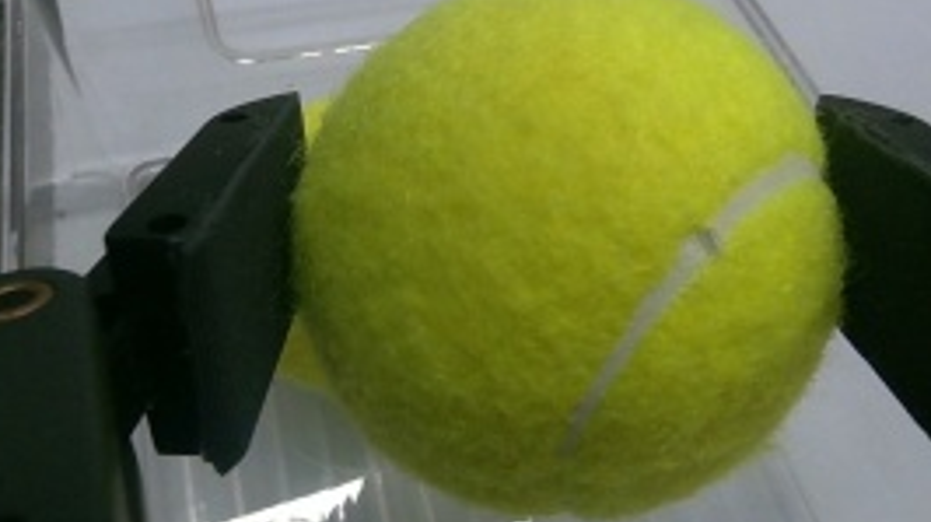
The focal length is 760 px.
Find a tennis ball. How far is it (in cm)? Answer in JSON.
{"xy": [572, 236], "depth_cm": 7.8}
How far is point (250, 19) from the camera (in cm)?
25.8
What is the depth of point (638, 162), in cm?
7.9
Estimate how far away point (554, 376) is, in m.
0.079
